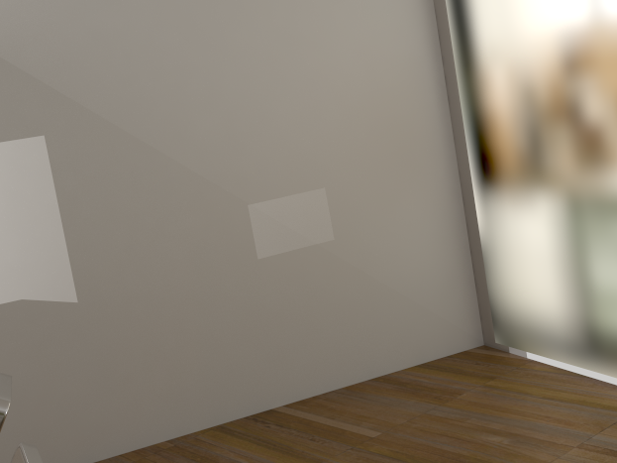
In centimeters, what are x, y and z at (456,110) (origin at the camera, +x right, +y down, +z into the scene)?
(87, -71, 513)

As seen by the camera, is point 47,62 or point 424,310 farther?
point 424,310

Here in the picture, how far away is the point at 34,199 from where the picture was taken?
4.28 metres

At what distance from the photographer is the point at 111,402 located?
177 inches

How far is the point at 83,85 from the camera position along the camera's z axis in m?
4.34

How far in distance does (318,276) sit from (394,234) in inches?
20.9

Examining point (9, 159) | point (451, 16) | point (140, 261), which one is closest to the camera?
point (9, 159)

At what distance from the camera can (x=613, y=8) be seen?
3.81 meters

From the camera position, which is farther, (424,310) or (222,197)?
(424,310)

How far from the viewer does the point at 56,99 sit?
169 inches

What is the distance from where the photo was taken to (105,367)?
447 centimetres

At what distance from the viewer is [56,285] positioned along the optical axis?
4.35 metres

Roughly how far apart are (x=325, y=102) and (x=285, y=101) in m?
0.24

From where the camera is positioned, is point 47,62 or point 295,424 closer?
point 47,62

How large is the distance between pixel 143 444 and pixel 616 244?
8.36 feet

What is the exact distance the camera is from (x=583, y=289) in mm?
4395

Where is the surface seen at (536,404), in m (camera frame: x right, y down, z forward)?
(1.10, 0.83, 4.28)

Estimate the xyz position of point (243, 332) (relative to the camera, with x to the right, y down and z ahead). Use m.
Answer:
(-0.35, 0.54, 4.75)

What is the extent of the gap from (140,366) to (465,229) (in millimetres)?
2076

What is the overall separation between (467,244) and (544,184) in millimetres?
884

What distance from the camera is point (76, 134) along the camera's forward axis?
171 inches

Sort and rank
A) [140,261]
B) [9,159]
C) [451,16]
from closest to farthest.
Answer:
[9,159] → [140,261] → [451,16]

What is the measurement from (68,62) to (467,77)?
2174 millimetres
